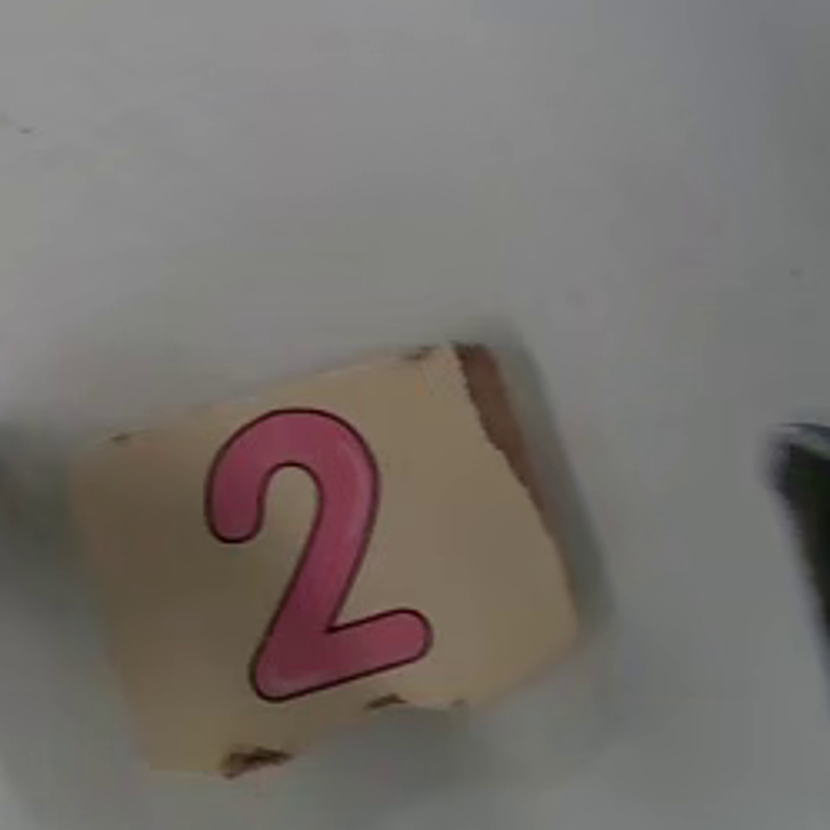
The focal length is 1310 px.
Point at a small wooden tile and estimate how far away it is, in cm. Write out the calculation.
Location: (318, 555)
Edge pixels: (107, 626), (538, 497)
Span in pixels = √((538 - 107)² + (626 - 497)²) = 450 px
Actual span ≈ 3.5 cm
Distance from the camera = focal length · actual span / span in pixels = 1310 · 3.5 / 450 = 10.2 cm
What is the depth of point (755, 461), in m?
0.106
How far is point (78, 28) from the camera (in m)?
0.104
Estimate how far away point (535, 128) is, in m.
0.106
